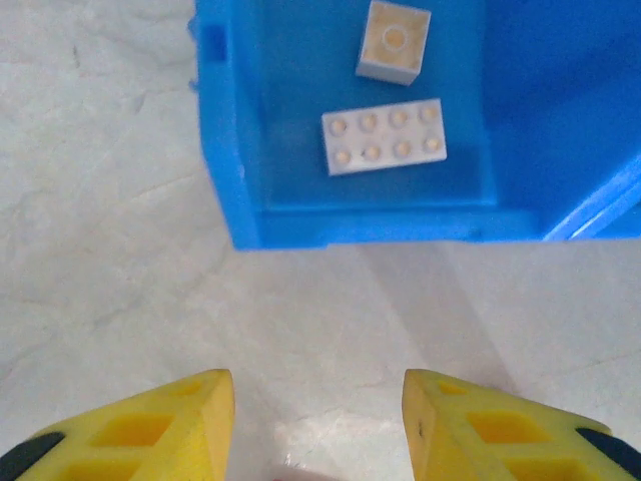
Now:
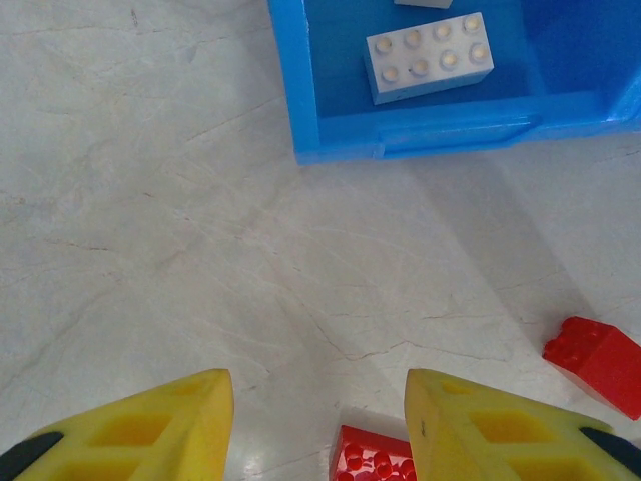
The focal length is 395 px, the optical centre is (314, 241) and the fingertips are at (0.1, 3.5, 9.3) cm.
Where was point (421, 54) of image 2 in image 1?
[375, 139]
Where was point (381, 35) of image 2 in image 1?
[337, 115]
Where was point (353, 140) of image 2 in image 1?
[295, 242]
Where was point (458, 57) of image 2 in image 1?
[411, 146]
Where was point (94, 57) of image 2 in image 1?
[30, 97]
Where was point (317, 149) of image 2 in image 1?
[258, 248]
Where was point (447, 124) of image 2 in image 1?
[392, 225]
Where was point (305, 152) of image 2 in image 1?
[245, 248]
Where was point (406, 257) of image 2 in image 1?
[347, 328]
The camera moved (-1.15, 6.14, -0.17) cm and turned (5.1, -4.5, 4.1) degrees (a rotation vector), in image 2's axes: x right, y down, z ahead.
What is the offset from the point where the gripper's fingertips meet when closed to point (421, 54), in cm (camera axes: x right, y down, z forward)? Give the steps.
In image 1: (375, 139)
Lens distortion: small
Corrected for the turn = (375, 139) rotated by (-5.1, 4.5, -4.1) degrees = (399, 169)
Parallax in y = 169 - 54 = 115 px
Pixels from centre = 169 - 241 = -72 px
Depth = (focal length * move down - pixels from centre * move ahead) / parallax = (395 * 6.14 - (-72) * (-0.17)) / 115 = (2425.3 - 12.24) / 115 = 2413.06 / 115 = 21.0 cm
Right of the camera ~ 5.7 cm
Down from the camera ~ -10.1 cm
Offset = (right, down, depth) - fingertips = (5.7, -10.1, 21.0) - (0.1, 3.5, 9.3) = (5.6, -13.6, 11.7) cm
Is that point where the fingertips would close? no
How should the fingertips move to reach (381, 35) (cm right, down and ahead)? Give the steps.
In image 1: (337, 115)
Lens distortion: small
Corrected for the turn = (337, 115) rotated by (-5.1, 4.5, -4.1) degrees = (360, 150)
Parallax in y = 150 - 35 = 115 px
Pixels from centre = 150 - 241 = -91 px
Depth = (focal length * move down - pixels from centre * move ahead) / parallax = (395 * 6.14 - (-91) * (-0.17)) / 115 = (2425.3 - 15.47) / 115 = 2409.83 / 115 = 21.0 cm
Right of the camera ~ 3.6 cm
Down from the camera ~ -11.1 cm
Offset = (right, down, depth) - fingertips = (3.6, -11.1, 21.0) - (0.1, 3.5, 9.3) = (3.5, -14.6, 11.7) cm
Is that point where the fingertips would close? no
